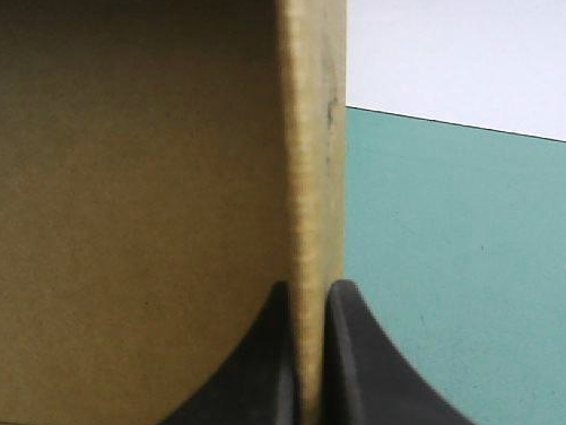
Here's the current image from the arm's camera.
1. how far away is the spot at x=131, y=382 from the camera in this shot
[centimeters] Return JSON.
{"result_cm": 21.4}
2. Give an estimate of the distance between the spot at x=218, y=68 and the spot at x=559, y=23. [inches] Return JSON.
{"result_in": 20.3}
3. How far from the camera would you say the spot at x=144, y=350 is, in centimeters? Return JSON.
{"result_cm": 21.0}
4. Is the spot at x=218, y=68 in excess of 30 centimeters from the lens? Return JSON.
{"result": false}
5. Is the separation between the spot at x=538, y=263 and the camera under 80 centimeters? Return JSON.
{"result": true}
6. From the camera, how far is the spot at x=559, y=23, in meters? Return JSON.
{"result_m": 0.564}
